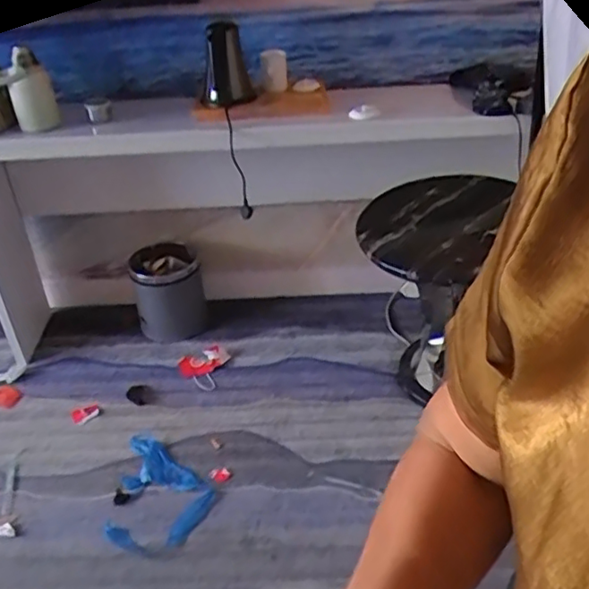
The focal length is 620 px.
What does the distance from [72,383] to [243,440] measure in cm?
60.2

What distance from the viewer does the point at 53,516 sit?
1.52 m

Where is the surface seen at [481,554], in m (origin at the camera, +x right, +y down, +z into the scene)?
(0.120, 0.167, 0.396)

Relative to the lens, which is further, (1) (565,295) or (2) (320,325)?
(2) (320,325)

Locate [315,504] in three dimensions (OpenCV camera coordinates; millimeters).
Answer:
(51, 512, 1508)

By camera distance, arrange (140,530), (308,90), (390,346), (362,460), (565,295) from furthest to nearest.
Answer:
(390,346)
(308,90)
(362,460)
(140,530)
(565,295)

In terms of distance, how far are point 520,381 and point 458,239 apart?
1.25m

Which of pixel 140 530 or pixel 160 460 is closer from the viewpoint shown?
pixel 140 530

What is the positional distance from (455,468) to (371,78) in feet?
5.47

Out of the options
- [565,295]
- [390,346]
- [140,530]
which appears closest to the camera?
[565,295]

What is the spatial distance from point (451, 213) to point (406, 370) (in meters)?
0.54

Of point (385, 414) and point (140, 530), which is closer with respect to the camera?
point (140, 530)

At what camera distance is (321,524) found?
145.5 centimetres

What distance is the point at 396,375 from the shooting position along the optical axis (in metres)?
1.90

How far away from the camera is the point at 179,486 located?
157.6cm

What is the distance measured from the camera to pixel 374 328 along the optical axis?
212.4 centimetres

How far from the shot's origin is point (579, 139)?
0.24 metres

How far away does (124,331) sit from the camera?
84.78 inches

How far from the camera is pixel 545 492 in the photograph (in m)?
0.25

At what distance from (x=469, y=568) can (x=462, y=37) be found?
1.76 metres

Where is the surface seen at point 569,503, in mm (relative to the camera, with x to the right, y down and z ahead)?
(104, 79, 234)

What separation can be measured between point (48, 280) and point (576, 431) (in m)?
2.13

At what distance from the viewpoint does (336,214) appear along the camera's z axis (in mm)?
2123
